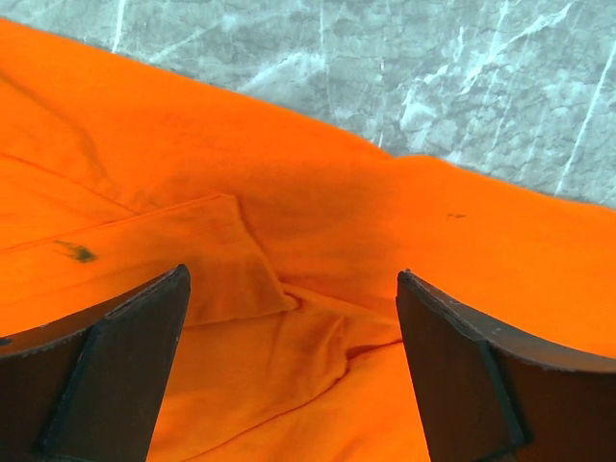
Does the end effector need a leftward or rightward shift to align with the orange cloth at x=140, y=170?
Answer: left
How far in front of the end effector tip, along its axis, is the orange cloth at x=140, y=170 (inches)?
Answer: 1.6 inches
